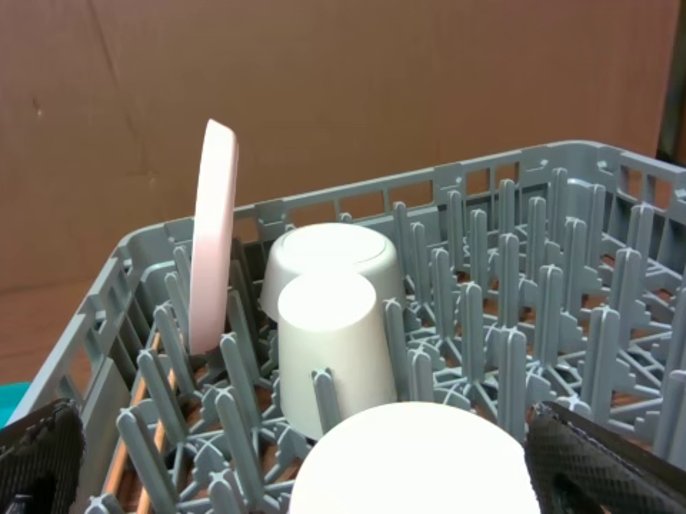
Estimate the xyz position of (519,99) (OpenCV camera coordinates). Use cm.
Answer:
(21.4, -19.3, 58.2)

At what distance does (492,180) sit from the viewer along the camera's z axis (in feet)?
1.598

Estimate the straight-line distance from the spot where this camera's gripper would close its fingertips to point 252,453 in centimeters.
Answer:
18.6

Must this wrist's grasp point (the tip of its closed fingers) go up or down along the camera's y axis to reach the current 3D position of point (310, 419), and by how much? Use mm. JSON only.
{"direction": "down", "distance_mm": 62}

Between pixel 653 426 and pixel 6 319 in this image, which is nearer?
pixel 653 426

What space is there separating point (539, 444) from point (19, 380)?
0.494 meters

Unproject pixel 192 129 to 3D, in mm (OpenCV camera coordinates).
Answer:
(-183, -155, 548)

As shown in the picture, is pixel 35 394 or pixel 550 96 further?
pixel 550 96

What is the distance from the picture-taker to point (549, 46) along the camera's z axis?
55.9cm

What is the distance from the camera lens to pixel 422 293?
1.426 ft

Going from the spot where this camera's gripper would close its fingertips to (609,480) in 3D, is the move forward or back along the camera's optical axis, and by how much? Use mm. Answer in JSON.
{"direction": "back", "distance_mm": 20}

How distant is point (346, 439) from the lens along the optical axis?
20.0 centimetres

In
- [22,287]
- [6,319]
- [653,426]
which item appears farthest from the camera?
[22,287]

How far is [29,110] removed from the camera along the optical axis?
0.513 meters

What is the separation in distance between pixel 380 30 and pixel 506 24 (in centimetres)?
14.5

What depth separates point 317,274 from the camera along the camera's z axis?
293mm

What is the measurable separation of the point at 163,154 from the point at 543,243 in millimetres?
436

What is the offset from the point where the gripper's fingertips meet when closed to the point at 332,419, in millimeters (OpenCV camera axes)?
(2, 54, 159)

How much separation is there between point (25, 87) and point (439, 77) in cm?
48.5

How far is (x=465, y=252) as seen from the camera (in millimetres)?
482

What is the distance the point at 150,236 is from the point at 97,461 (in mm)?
233

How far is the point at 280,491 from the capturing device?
0.277 metres

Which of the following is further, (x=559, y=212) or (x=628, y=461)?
(x=559, y=212)

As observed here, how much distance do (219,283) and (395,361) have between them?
0.120m

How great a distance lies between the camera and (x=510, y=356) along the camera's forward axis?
0.844ft

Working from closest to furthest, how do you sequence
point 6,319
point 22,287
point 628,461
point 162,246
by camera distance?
1. point 628,461
2. point 162,246
3. point 6,319
4. point 22,287

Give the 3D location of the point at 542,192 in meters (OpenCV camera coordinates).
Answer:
(0.207, -0.068, 0.503)
